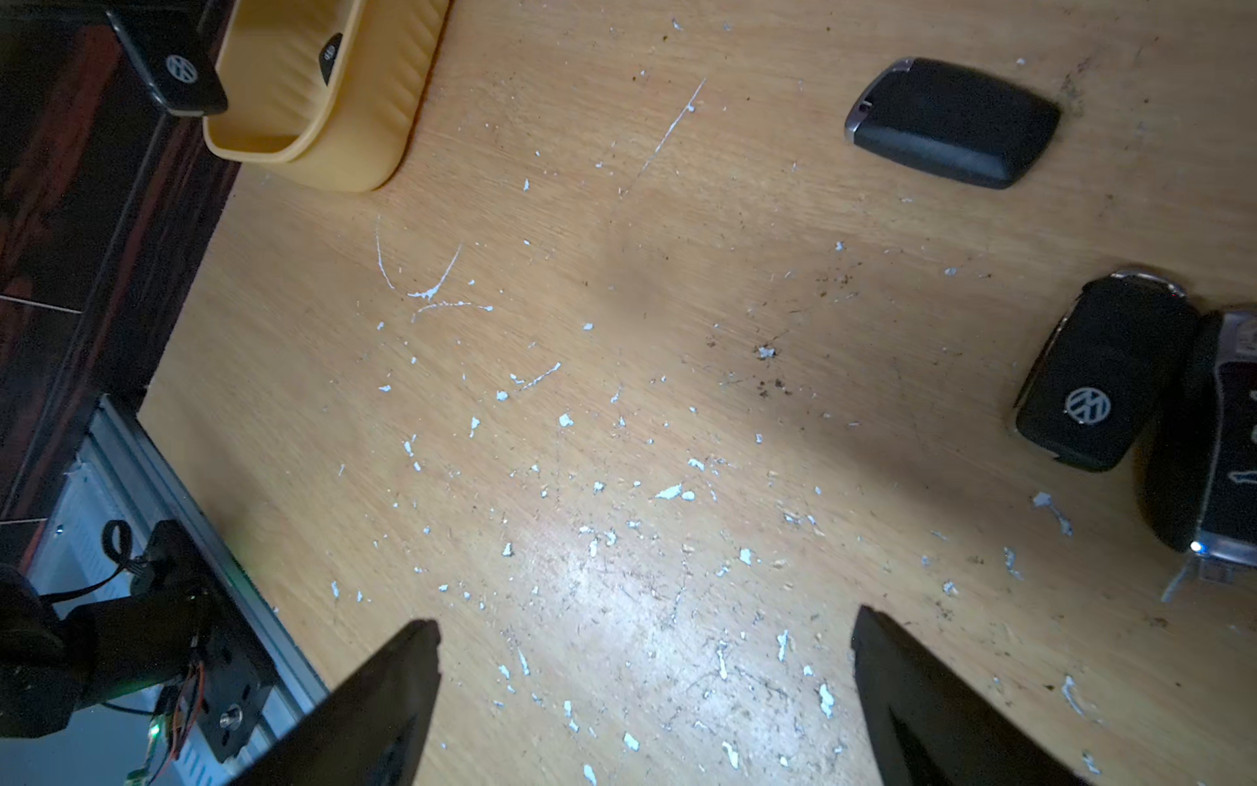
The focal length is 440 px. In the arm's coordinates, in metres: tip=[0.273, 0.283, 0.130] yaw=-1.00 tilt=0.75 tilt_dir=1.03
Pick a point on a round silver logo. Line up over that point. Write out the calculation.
Round silver logo: at (1089, 405)
Where the gripper would land: (739, 554)
Error right in the picture ≈ 0.127 m
Error up in the picture ≈ 0.057 m
Picture right, in the arm's axes = (cos(yaw), sin(yaw)) = (cos(-1.00), sin(-1.00)) = (0.540, -0.841)
Picture up, in the arm's axes = (-sin(yaw), cos(yaw)) = (0.841, 0.540)
Move = error right × picture right + error up × picture up = 0.127 × (0.540, -0.841) + 0.057 × (0.841, 0.540) = (0.117, -0.076) m
Goal = tip + move = (0.273, 0.283) + (0.117, -0.076) = (0.390, 0.207) m
Distance to move = √(0.117² + (-0.076)²) = 0.140 m
Lined up already (within 0.02 m)? 0.140 ≥ 0.02, so no
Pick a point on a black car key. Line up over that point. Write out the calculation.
Black car key: at (936, 116)
Where the gripper would land: (739, 554)
Error right in the picture ≈ 0.093 m
Error up in the picture ≈ 0.173 m
Picture right, in the arm's axes = (cos(yaw), sin(yaw)) = (cos(-1.00), sin(-1.00)) = (0.540, -0.841)
Picture up, in the arm's axes = (-sin(yaw), cos(yaw)) = (0.841, 0.540)
Move = error right × picture right + error up × picture up = 0.093 × (0.540, -0.841) + 0.173 × (0.841, 0.540) = (0.196, 0.015) m
Goal = tip + move = (0.273, 0.283) + (0.196, 0.015) = (0.469, 0.298) m
Distance to move = √(0.196² + 0.015²) = 0.197 m
Lined up already (within 0.02 m)? 0.197 ≥ 0.02, so no
